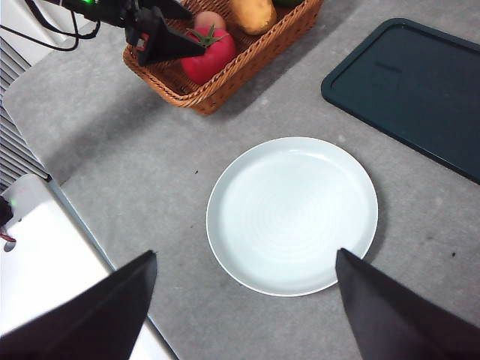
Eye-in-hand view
Prompt: For alignment with the tomato @ (214,54), what lateral step should the arm take?
Response: left: 4.4 cm

Prompt: Robot, how far up or down in your own frame do you need to shift to line up with the tomato @ (214,54)?
Response: up: 6.3 cm

Prompt: How far is it, along the gripper's heading, from the fingertips to the tomato @ (214,54)?
Response: 39.5 cm

